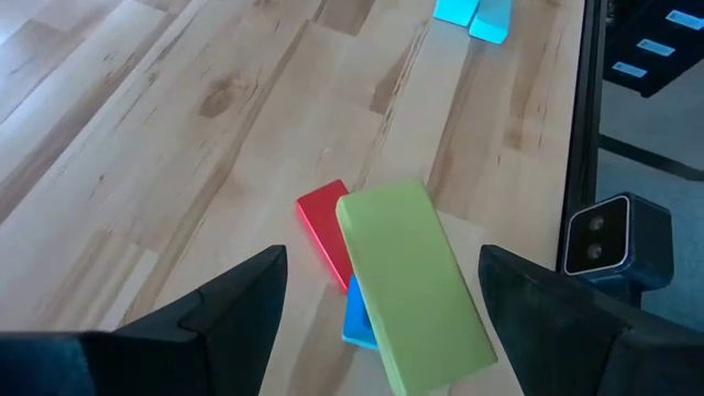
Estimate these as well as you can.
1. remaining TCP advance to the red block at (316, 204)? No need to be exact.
10 centimeters
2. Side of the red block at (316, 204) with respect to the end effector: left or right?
Left
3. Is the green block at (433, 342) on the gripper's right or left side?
Right
